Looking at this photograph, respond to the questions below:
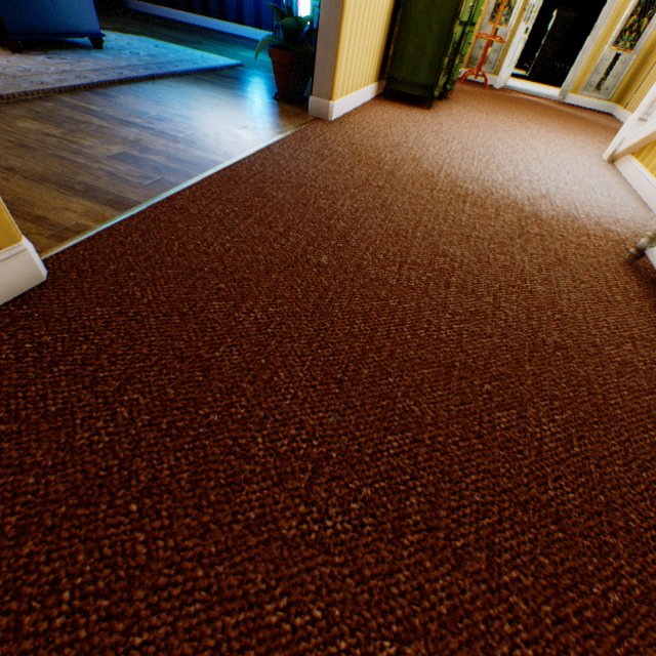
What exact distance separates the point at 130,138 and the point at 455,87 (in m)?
6.31

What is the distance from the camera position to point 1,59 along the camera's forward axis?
9.79 feet

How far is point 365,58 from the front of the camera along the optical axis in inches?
143

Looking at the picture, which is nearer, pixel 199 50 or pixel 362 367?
pixel 362 367

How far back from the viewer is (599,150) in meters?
4.20

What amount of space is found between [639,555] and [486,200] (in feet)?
7.33

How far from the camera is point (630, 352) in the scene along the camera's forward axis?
1439 mm

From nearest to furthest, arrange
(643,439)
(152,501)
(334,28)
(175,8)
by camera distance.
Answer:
(152,501) < (643,439) < (334,28) < (175,8)

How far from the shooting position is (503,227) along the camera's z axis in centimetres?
215

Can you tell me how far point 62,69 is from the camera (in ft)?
10.0

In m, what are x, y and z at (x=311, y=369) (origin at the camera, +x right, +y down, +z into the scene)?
(-0.06, 0.14, 1.12)

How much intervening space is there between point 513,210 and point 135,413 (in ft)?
8.57

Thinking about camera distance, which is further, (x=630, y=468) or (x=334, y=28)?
(x=334, y=28)

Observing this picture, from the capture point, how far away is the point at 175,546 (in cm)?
73

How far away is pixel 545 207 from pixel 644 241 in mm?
728

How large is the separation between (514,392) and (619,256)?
1.65 meters

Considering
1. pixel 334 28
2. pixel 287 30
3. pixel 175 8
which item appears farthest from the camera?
pixel 175 8

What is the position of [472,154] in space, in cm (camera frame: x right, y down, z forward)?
(142, -171, 323)

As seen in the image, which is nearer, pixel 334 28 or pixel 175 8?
pixel 334 28

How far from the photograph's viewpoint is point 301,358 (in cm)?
115

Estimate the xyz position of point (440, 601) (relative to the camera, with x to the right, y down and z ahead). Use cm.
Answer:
(25, 61, 73)

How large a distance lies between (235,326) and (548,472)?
1118 millimetres

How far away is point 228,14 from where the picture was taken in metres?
6.67
